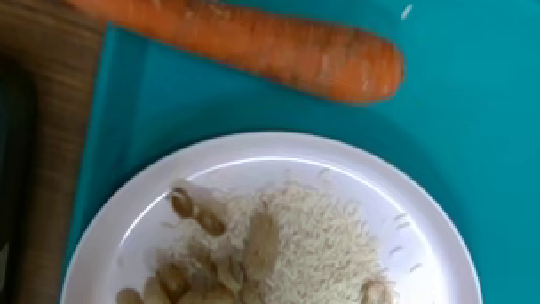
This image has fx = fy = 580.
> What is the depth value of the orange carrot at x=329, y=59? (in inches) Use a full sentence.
In this image, the depth of the orange carrot at x=329, y=59 is roughly 8.5 in.
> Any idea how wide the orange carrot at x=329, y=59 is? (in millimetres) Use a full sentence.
The orange carrot at x=329, y=59 is approximately 21 mm in width.
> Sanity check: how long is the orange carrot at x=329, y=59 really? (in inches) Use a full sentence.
The actual length of the orange carrot at x=329, y=59 is close to 4.7 in.
